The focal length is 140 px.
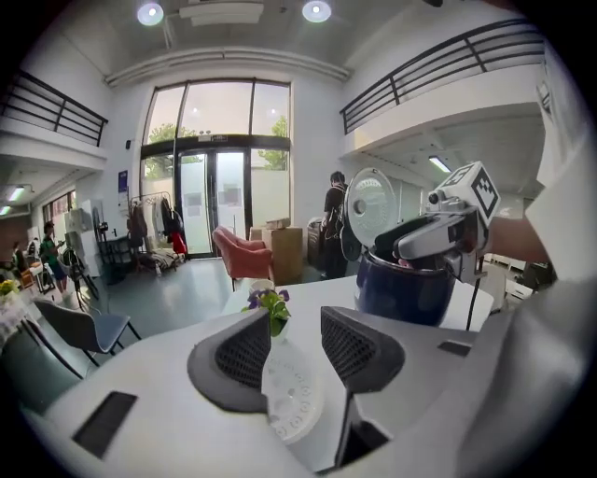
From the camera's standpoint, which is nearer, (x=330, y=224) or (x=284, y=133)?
(x=330, y=224)

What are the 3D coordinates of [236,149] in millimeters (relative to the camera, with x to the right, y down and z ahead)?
(-1236, -1934, 2623)

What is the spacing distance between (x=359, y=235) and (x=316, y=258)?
215.1 cm

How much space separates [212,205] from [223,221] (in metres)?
0.419

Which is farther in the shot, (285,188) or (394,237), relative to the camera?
(285,188)

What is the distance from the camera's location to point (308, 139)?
2789mm

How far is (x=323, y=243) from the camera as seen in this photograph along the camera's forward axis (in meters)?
2.346

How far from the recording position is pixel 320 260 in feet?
7.999

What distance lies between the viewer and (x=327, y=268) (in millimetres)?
2129

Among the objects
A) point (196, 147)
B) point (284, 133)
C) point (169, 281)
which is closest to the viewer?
point (169, 281)

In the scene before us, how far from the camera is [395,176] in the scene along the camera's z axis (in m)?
3.767

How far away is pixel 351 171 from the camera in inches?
127.84

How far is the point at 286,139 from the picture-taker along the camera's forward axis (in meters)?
2.837

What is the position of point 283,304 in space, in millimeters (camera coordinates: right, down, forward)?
(-25, 151, 307)

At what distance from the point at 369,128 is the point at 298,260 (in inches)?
108.57

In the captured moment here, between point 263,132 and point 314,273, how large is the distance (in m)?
3.212

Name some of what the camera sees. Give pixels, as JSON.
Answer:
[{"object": "tray", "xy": [295, 396]}]

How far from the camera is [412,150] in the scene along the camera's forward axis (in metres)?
2.387
